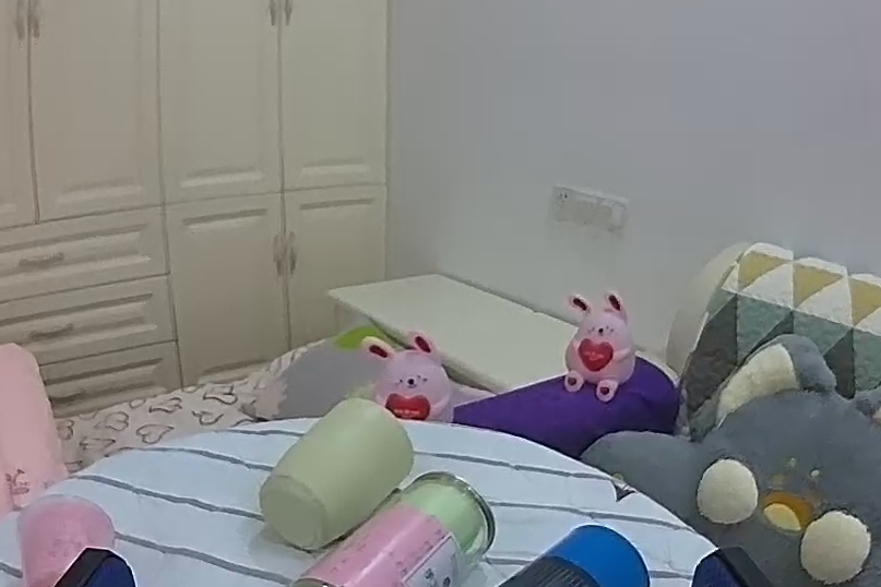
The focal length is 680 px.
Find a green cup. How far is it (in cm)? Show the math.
Pixel: (337, 475)
Opposite edges: (275, 536), (393, 417)
Apparent size = sqrt((393 - 275)^2 + (536 - 417)^2) = 168 px
True size: about 12.3 cm
Distance = focal length * true size / apparent size = 680 * 12.3 / 168 = 49.8 cm
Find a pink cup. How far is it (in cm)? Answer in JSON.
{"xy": [59, 532], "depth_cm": 36.8}
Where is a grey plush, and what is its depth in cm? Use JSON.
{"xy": [818, 505], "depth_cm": 74.0}
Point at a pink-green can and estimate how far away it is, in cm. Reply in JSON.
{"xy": [392, 582], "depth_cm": 34.7}
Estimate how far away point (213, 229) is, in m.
2.054
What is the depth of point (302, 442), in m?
0.473
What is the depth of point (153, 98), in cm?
181.9
